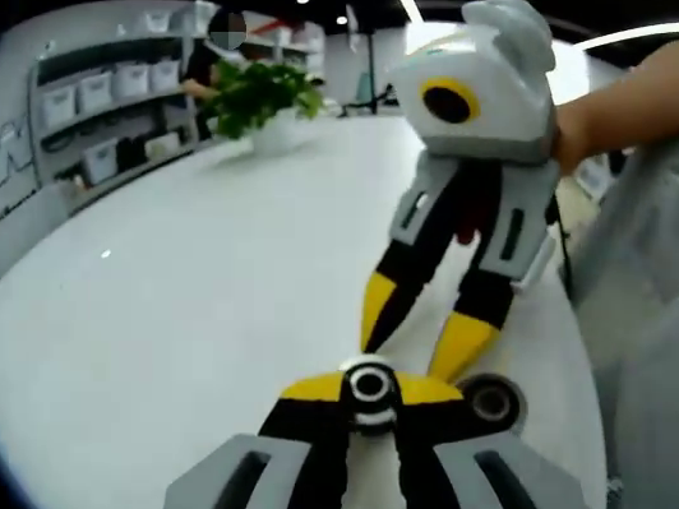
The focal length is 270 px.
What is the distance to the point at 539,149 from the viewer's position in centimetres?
9.2

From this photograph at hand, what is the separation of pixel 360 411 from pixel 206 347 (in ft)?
0.396

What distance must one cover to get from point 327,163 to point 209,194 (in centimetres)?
25.4

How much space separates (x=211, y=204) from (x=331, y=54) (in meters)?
5.177

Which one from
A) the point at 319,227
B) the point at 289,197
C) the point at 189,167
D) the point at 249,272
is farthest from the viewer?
the point at 189,167

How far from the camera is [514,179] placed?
0.110m

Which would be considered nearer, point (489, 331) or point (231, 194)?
point (489, 331)

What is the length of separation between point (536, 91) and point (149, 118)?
293.9 cm

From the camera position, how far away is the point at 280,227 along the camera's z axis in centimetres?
31.6

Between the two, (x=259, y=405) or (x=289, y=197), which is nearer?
(x=259, y=405)

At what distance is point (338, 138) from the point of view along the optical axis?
867 mm

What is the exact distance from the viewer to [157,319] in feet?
0.639

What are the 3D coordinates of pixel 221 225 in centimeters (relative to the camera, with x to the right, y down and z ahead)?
(-16.0, -3.8, 34.2)

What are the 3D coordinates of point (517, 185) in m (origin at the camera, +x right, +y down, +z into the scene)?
(0.085, -0.033, 0.108)

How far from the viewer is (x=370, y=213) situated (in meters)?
0.328

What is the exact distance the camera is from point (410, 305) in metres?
0.157

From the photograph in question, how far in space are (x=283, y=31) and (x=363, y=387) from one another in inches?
150.44

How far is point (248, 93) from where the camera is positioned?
573 millimetres

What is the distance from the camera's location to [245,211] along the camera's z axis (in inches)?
14.81

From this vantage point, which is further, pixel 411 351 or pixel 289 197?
pixel 289 197

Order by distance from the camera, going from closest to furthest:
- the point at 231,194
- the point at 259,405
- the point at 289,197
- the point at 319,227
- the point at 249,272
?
the point at 259,405
the point at 249,272
the point at 319,227
the point at 289,197
the point at 231,194

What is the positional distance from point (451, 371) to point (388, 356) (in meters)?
0.053

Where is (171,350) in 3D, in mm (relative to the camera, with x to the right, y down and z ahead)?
(-127, 72, 167)
